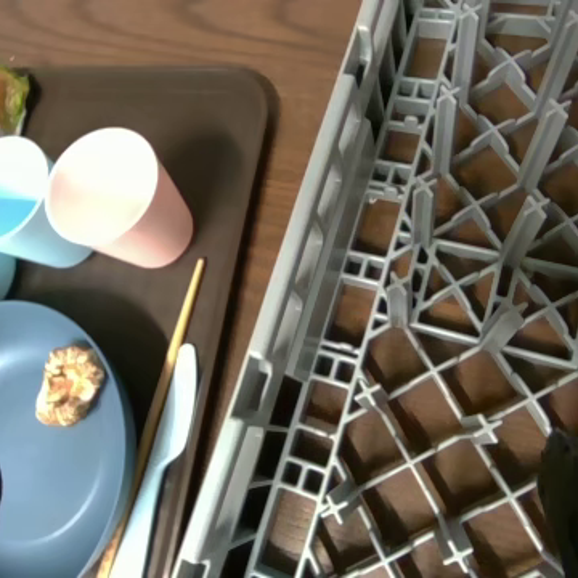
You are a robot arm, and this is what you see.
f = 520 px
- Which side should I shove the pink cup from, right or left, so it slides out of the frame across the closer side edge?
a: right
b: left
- a
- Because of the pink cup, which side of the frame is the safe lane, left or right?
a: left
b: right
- b
